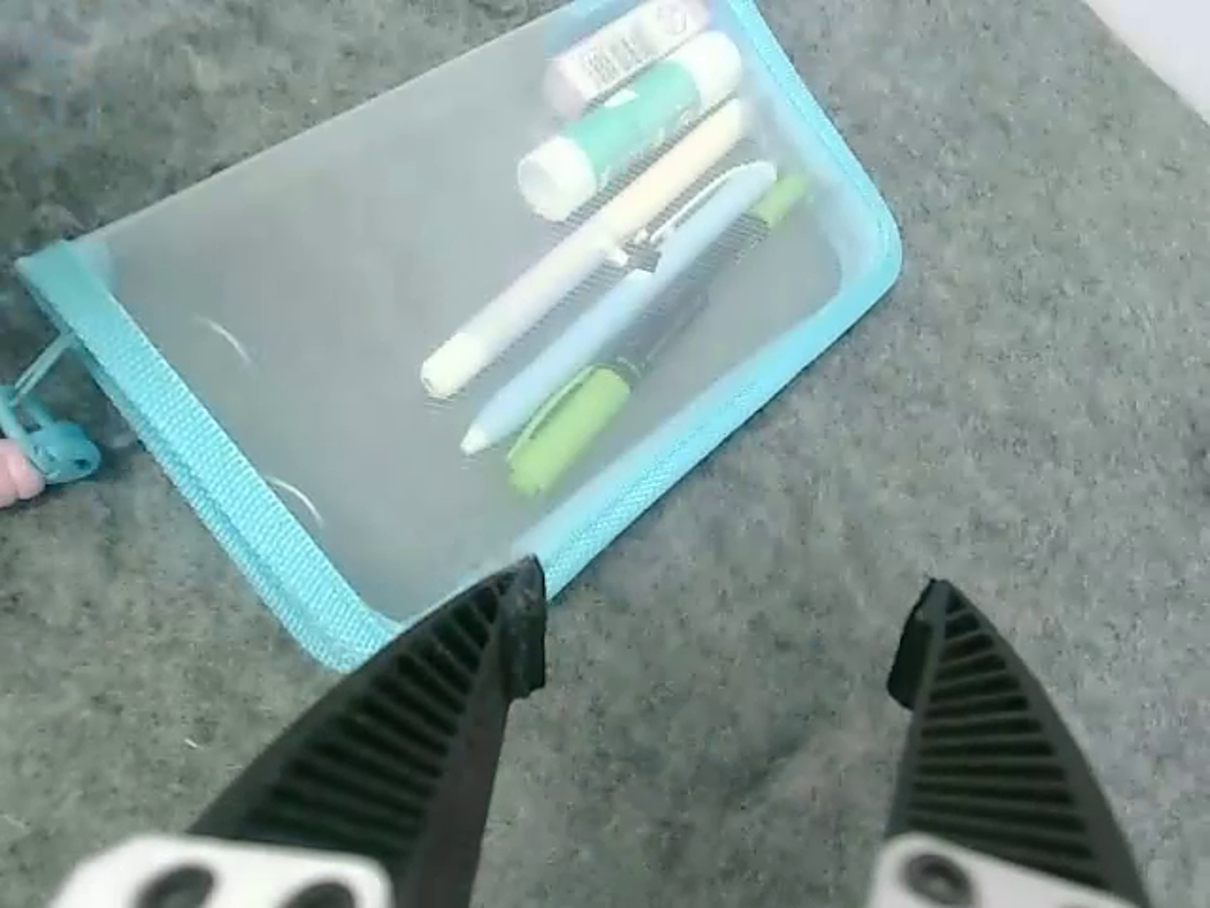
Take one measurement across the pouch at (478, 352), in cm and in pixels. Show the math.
Real size ~ 14.0 cm
Endpoints: (363, 106), (580, 570)
Apparent size = sqrt((580 - 363)**2 + (570 - 106)**2) = 512 px
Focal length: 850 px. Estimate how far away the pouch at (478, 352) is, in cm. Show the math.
Depth = focal length * real size / apparent size = 850 * 14.0 / 512 = 23.2 cm
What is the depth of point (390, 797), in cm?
8.5
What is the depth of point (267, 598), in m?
0.193
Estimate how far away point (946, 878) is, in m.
0.072
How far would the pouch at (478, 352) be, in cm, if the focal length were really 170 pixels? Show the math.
Depth = focal length * real size / apparent size = 170 * 14.0 / 512 = 4.6 cm
